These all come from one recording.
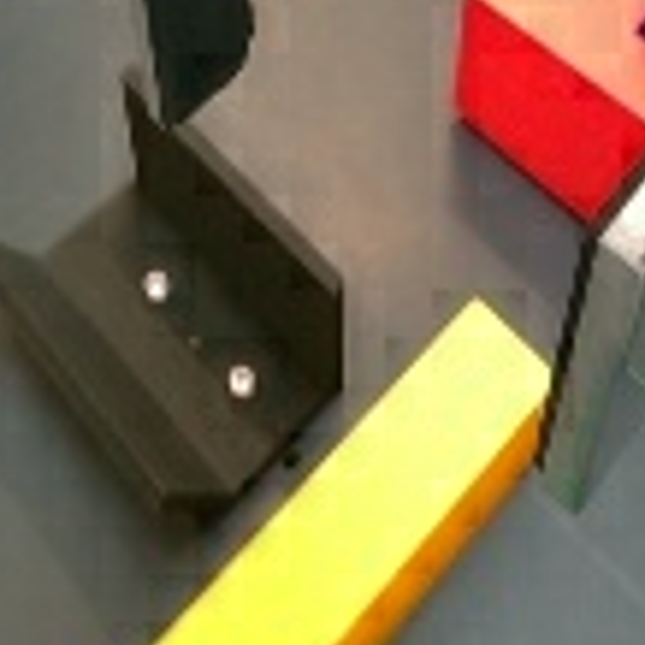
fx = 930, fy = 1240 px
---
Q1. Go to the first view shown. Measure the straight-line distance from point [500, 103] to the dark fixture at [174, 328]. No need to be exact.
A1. Roughly 16cm.

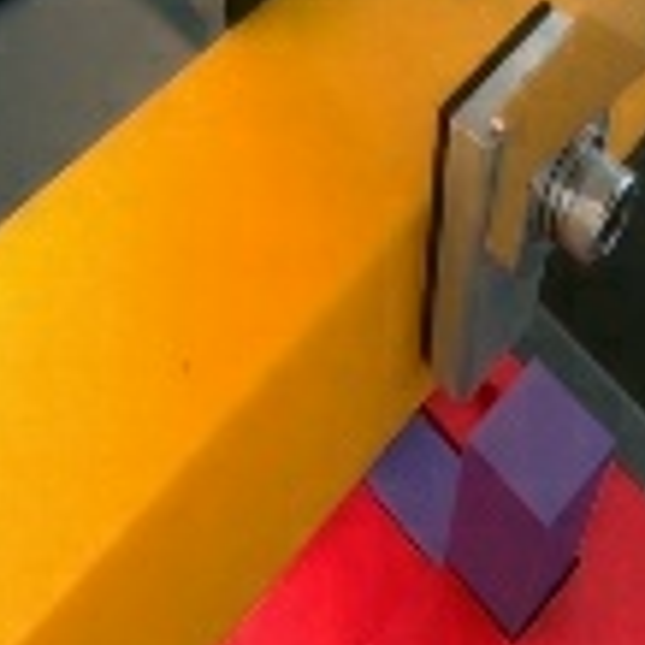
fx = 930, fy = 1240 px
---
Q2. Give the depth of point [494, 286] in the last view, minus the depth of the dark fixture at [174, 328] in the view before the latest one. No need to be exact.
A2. -24cm.

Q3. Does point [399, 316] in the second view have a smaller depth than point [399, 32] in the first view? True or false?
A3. True.

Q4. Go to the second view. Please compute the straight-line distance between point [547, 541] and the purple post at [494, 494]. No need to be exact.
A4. Roughly 2cm.

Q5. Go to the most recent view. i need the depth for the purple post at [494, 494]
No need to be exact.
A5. Roughly 26cm.

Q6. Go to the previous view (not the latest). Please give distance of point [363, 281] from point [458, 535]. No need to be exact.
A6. Roughly 10cm.

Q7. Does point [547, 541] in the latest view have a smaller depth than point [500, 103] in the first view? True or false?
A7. True.

